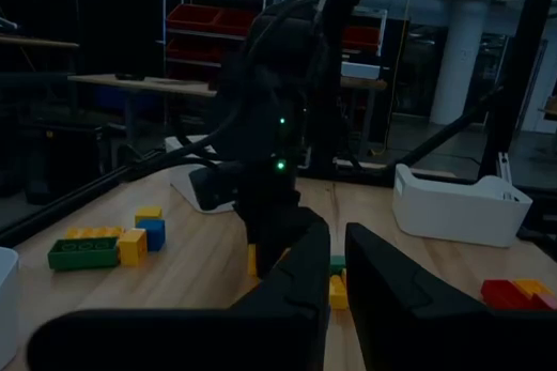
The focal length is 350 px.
If pixel rows were numbered from the bottom of the photo upward, which of the blue cube near 153,226 or the red block near 503,295 would sit on a lower-numbered row?

the red block

After exchanging the two side halves of this picture, would the right half contain the green block near 77,253?

yes

Trimming one side off the image so that the red block near 503,295 stays in, which side goes, the right or left?

left

A tight bounding box around the red block near 503,295 must grow to also include the blue cube near 153,226. Which side edge has to be pushed outward, the right or left one?

left

If you covered the half of the photo that does show the blue cube near 153,226, which half would stay visible, right or left?

right

